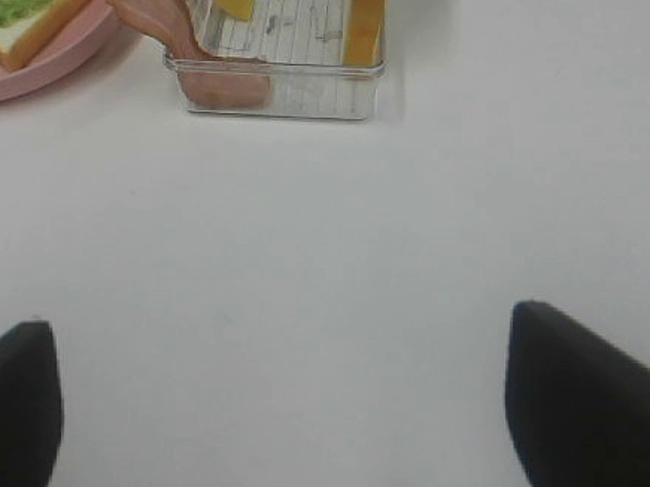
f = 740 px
### Find the distance between the bacon strip near 154,5 and the camera.
442 mm

### How much should the claw move across and up or down to aim at the bacon strip near 154,5?
63 mm left and 5 mm up

